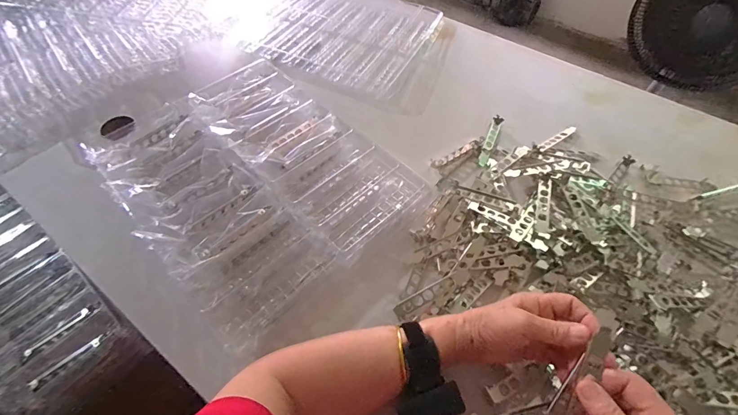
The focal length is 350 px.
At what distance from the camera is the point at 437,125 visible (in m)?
0.694

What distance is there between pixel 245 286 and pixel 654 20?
1243mm

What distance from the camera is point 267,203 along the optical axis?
20.37 inches

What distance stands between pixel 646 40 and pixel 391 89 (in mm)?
829

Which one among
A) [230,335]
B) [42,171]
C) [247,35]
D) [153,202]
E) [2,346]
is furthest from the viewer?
[247,35]

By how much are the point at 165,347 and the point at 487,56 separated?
0.836 m

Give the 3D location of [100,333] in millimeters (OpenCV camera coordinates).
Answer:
(-446, 211, 585)

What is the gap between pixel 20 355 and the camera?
56.1cm

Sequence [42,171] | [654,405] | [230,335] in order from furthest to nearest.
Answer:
[42,171] > [230,335] > [654,405]

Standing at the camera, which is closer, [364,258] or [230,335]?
[230,335]

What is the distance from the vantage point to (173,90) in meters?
0.765

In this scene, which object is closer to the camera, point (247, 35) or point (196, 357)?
point (196, 357)

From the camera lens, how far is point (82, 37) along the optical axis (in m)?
0.734

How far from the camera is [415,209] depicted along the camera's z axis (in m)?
0.530

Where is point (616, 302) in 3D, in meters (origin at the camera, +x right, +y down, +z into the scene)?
(0.333, 0.127, 0.473)

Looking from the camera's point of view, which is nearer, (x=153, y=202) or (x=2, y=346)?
(x=153, y=202)

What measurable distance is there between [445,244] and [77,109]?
0.769 metres

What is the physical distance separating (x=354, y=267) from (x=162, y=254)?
24.6cm

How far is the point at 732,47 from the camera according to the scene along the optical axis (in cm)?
88.7

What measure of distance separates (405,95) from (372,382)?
54.6cm

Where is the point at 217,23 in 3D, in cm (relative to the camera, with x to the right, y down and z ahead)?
(-32.7, -39.7, 75.8)

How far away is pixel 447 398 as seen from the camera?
388 mm

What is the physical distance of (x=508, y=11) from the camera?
2.447m
